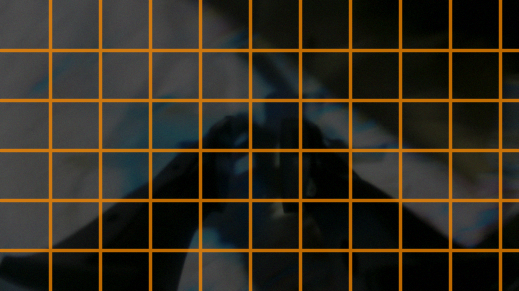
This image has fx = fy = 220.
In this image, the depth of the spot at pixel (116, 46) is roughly 106 mm.
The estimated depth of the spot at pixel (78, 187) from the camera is 130 mm.
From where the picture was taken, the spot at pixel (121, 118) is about 117 mm away.
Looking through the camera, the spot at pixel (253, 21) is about 108 mm away.
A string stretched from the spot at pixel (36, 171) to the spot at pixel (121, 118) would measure 64 mm.
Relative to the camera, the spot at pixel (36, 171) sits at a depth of 126 mm.
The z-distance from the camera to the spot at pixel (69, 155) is 124 mm.
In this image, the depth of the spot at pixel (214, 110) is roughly 117 mm.
